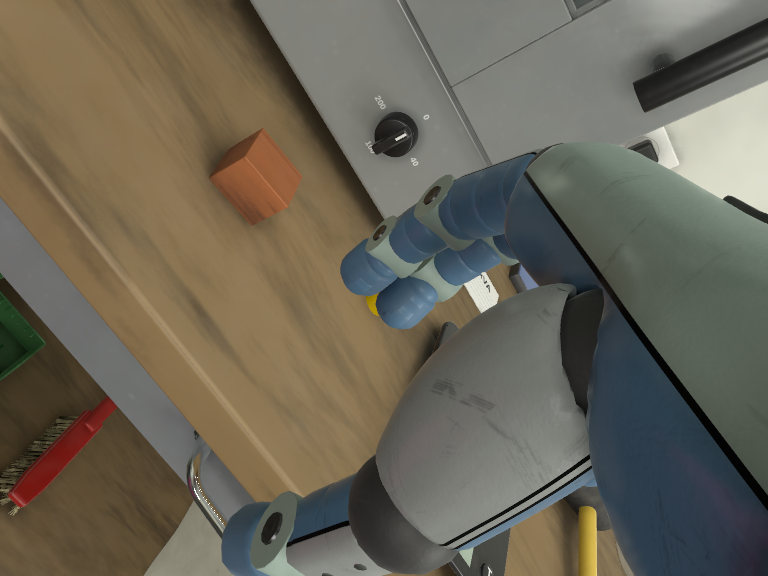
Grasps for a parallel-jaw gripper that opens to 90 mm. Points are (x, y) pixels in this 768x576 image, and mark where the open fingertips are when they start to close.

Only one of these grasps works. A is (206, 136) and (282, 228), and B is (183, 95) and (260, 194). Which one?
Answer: A

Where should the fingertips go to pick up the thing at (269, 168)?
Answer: [[214, 144], [277, 217]]

